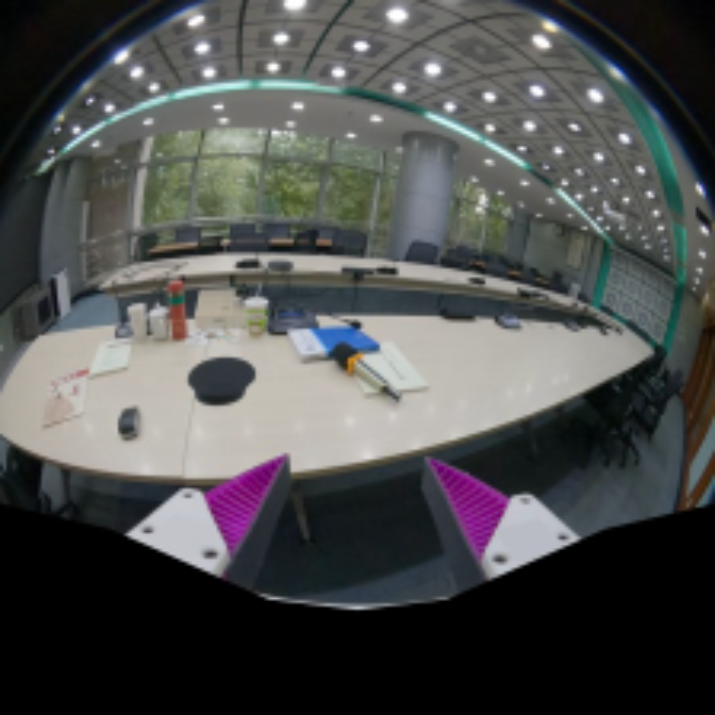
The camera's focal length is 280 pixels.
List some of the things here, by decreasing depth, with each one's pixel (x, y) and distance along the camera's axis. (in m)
- black office chair: [276, 231]; 4.620 m
- black office chair: [458, 256]; 4.533 m
- black office chair: [422, 253]; 3.873 m
- black office chair: [186, 234]; 3.724 m
- black office chair: [142, 247]; 3.628 m
- black office chair: [352, 244]; 3.533 m
- black office chair: [304, 240]; 3.289 m
- black office chair: [247, 244]; 2.752 m
- blue folder: [339, 333]; 1.072 m
- white notebook: [387, 362]; 0.963 m
- green and white cup: [253, 311]; 0.947 m
- red bottle: [177, 292]; 0.827 m
- white bottle: [158, 317]; 0.820 m

